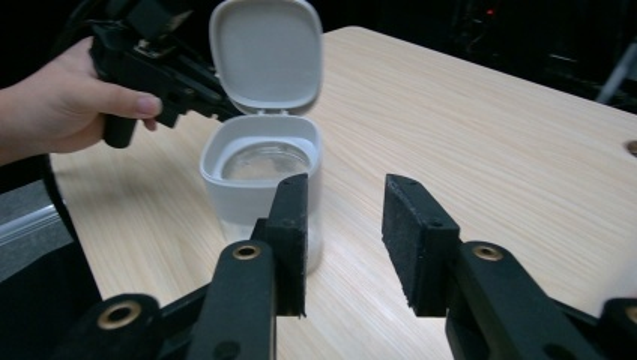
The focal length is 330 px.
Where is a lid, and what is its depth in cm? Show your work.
Location: (266, 33)
Opposite edges: (214, 57), (320, 57)
Apparent size = 320 - 214 = 106 px
True size ≈ 7.3 cm
Distance from the camera = focal length × true size / apparent size = 330 × 7.3 / 106 = 22.7 cm
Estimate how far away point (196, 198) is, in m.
0.324
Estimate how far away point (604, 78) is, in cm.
154.3
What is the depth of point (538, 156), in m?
0.363
